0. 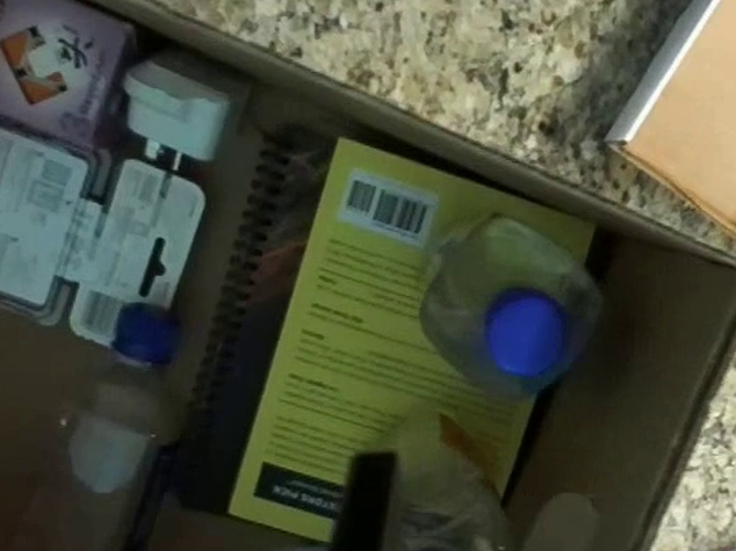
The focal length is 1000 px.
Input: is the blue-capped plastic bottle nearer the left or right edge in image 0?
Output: right
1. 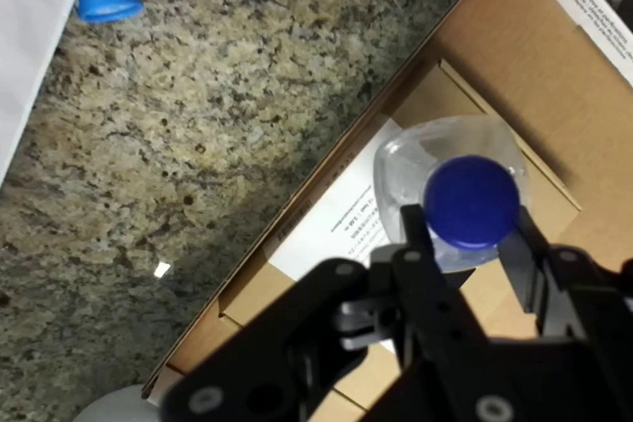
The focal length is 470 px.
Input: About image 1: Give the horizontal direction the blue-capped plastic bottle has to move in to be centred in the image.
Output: left
